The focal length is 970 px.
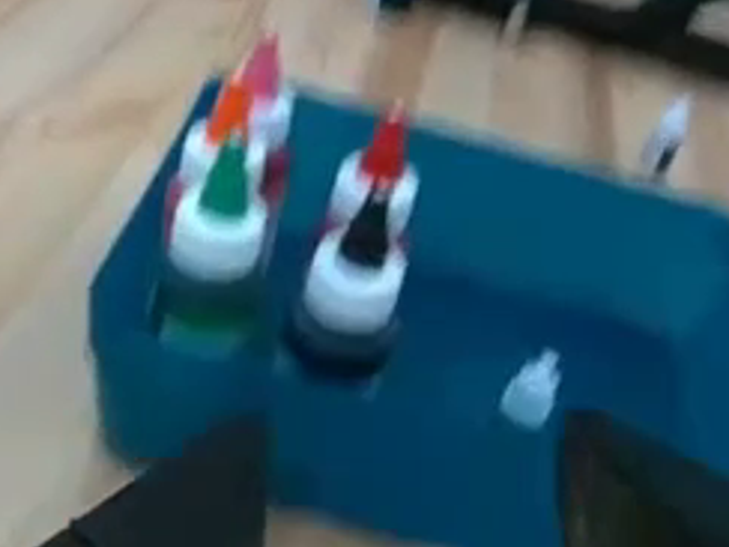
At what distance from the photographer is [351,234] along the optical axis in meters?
0.283

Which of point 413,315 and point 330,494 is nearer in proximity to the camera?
point 330,494

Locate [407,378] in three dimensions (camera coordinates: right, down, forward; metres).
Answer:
(0.017, 0.043, 0.402)

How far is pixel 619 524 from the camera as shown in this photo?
0.286 ft

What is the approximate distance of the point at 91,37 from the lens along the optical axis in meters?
0.574

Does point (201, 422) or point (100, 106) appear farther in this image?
point (100, 106)

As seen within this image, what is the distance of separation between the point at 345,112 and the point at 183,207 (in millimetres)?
161

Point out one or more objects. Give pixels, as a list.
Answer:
- tray (566, 387)

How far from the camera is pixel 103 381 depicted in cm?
30.5

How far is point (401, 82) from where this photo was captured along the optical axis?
0.625m

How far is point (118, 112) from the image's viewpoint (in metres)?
0.513

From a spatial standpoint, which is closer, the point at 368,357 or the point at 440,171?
the point at 368,357

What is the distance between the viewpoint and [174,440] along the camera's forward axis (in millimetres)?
316

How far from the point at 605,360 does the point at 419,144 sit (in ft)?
0.426

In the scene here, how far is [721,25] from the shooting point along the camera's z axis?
0.796 meters

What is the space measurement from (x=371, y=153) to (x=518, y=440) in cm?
10.2

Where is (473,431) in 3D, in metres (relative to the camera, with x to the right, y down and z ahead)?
(0.032, 0.048, 0.292)

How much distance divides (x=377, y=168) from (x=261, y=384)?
0.267 ft
